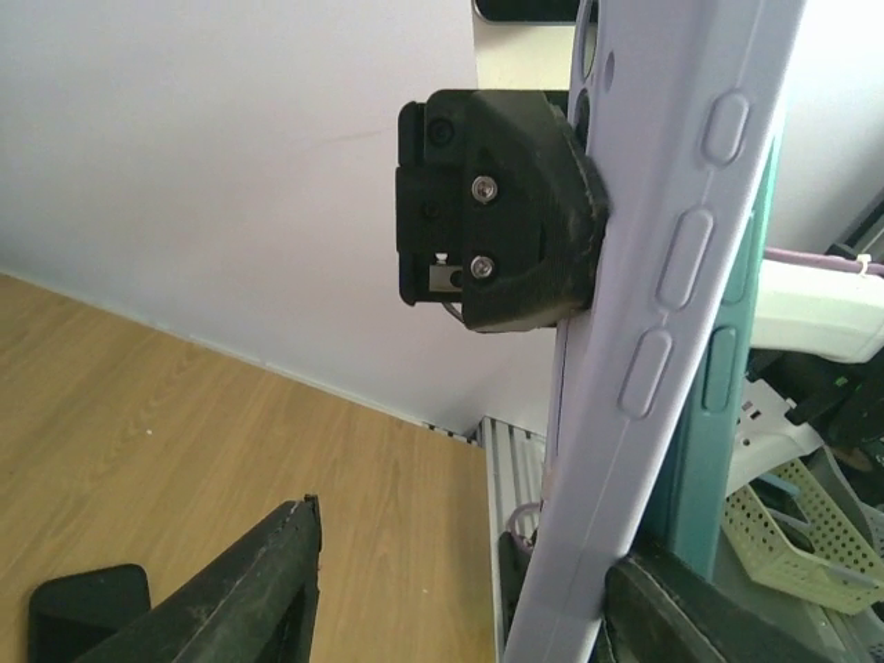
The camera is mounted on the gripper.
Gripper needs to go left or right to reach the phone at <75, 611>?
left
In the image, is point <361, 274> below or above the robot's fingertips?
above
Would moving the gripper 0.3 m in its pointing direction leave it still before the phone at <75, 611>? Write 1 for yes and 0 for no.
0
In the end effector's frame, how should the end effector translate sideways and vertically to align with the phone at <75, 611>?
left by 0.268 m; down by 0.279 m
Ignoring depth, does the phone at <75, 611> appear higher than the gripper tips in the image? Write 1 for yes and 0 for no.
0
